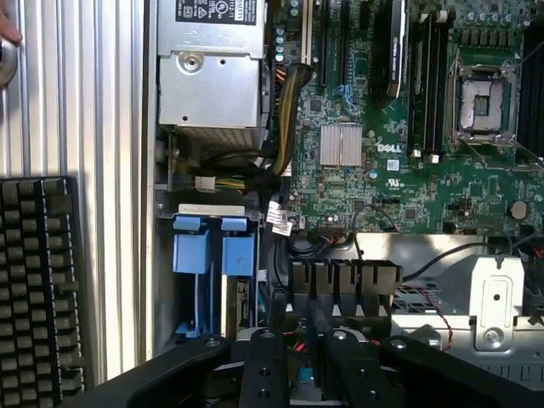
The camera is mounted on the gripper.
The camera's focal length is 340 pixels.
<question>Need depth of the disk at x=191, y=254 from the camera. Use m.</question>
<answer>0.228</answer>
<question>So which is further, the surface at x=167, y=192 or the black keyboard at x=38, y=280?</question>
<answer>black keyboard at x=38, y=280</answer>
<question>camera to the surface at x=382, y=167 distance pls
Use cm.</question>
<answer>36.7</answer>
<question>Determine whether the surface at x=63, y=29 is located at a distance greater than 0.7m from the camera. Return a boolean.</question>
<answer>False</answer>
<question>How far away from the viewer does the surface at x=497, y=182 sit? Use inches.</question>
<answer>14.7</answer>
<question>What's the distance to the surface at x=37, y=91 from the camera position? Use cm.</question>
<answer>37.2</answer>
